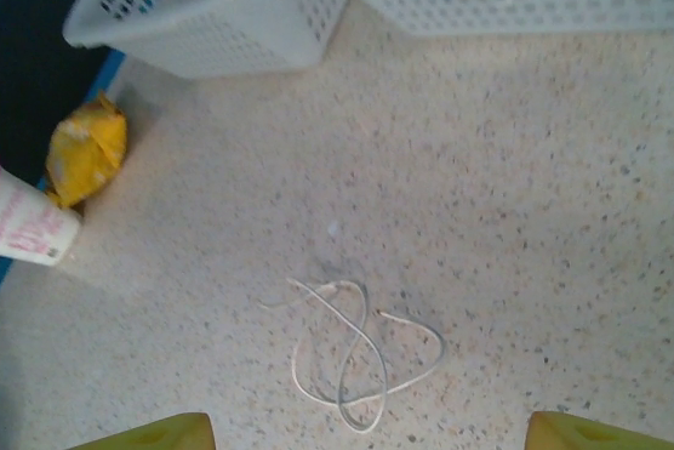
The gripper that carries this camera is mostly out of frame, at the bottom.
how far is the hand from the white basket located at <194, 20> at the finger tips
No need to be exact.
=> Measured from the fingertips, the white basket located at <194, 20> is 12 inches away.
